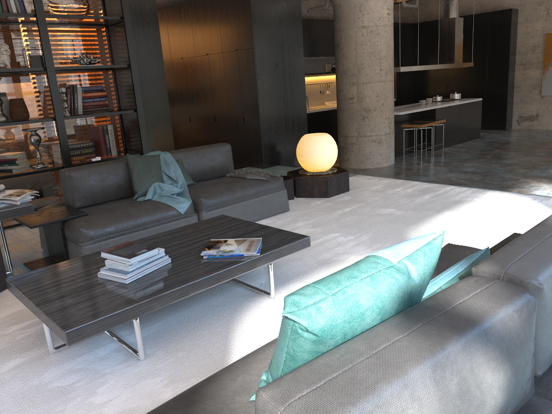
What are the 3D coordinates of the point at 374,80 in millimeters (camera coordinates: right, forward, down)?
(1759, 8549, -2261)

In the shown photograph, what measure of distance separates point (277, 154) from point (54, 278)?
500cm

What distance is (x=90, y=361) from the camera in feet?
7.59

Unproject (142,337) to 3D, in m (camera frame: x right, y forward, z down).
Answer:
(-0.70, 2.51, 0.68)

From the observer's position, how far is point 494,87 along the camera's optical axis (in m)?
12.6

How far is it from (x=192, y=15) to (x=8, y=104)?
345 cm

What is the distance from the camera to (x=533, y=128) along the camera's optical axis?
12505mm

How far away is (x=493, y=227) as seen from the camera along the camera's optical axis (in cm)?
382

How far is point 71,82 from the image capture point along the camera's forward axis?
5632mm

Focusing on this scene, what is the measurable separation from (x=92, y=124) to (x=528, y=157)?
7.58 metres

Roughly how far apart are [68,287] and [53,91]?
3.20 meters

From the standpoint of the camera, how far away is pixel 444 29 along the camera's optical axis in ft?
35.7

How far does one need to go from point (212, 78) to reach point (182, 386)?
6188 millimetres

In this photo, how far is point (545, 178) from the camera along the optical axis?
7189mm

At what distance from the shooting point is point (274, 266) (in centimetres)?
334

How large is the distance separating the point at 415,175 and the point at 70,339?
694 centimetres

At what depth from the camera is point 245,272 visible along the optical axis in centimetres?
263

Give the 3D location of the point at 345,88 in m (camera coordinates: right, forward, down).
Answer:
(1.28, 8.76, -2.17)

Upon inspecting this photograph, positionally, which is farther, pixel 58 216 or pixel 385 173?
pixel 385 173

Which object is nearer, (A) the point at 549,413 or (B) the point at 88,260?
(A) the point at 549,413

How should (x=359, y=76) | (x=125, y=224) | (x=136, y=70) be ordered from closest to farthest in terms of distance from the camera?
(x=125, y=224)
(x=136, y=70)
(x=359, y=76)

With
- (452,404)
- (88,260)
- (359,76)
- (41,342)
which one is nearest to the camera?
(452,404)

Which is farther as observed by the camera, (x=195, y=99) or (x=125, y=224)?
(x=195, y=99)
